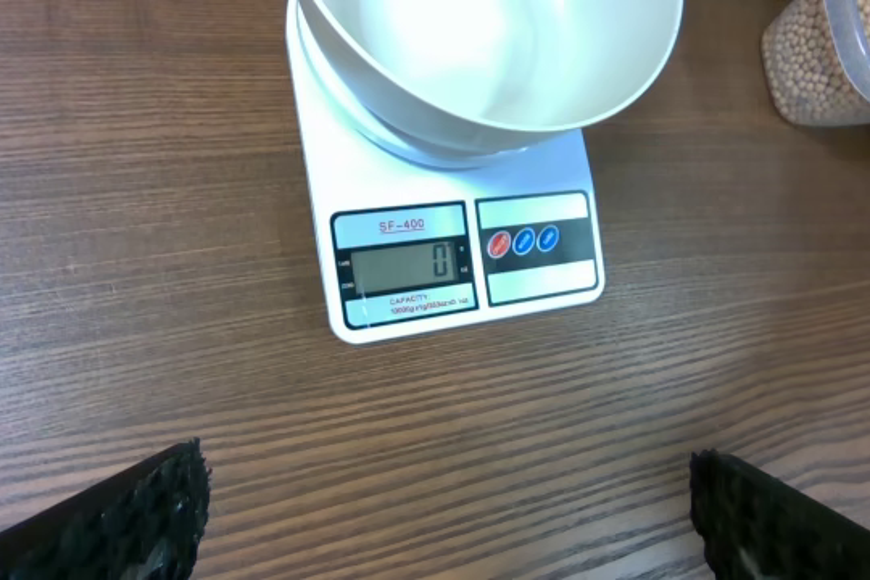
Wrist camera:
Looking at this frame, how far are the fingertips from the scale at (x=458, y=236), in cm? Round it. Answer in a sentence.
The scale sits 18 cm from the gripper's fingertips.

